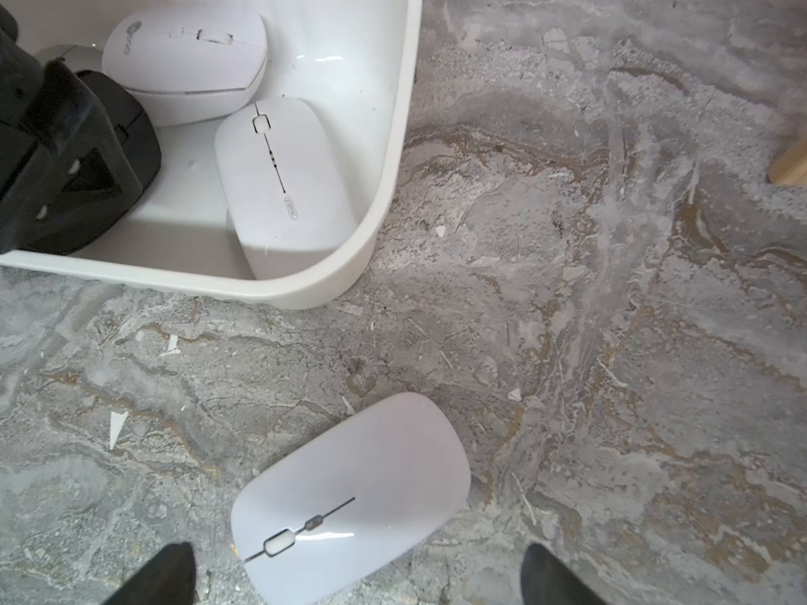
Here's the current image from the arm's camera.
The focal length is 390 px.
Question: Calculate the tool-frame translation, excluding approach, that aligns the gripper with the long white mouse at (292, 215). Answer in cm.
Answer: left 3.2cm, then up 5.6cm

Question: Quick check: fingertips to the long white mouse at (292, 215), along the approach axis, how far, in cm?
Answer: around 12.6cm

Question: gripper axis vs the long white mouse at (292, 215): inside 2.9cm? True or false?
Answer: false

